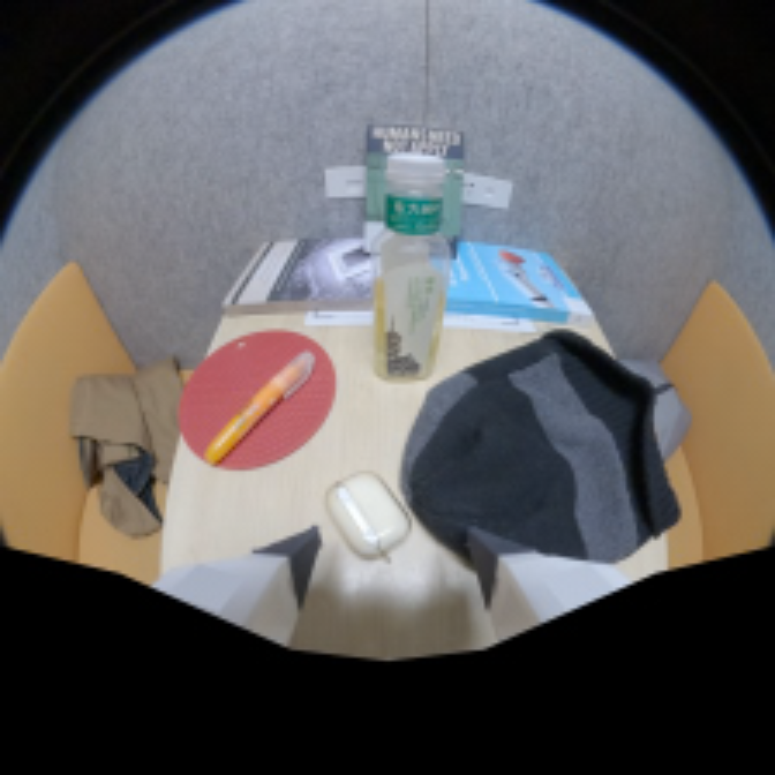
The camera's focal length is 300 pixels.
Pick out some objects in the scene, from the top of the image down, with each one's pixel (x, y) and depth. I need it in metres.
1. dark green book: [382, 140], 0.310 m
2. clear plastic bottle: [413, 257], 0.197 m
3. gray book: [323, 275], 0.384 m
4. blue book: [486, 278], 0.383 m
5. orange highlighter: [288, 378], 0.270 m
6. red round coaster: [216, 392], 0.281 m
7. black gray beanie: [548, 444], 0.223 m
8. white earbud case: [361, 506], 0.194 m

